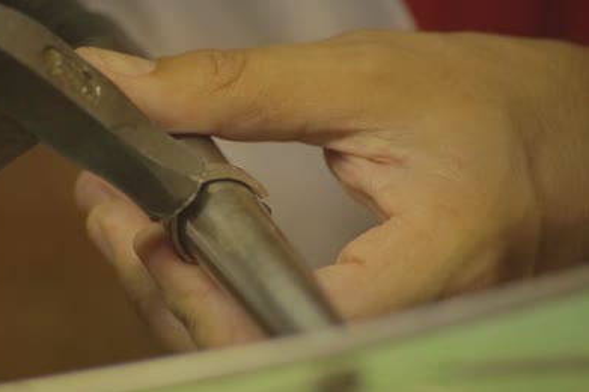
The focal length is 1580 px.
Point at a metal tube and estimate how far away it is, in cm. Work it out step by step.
Position in the image: (252, 255)
Edge pixels: (187, 139), (308, 330)
Apparent size = sqrt((308 - 187)**2 + (330 - 139)**2) = 226 px
True size ~ 5.0 cm
Distance = focal length * true size / apparent size = 1580 * 5.0 / 226 = 35.0 cm
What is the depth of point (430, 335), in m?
0.264
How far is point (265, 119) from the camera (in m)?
0.409
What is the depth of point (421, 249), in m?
0.404
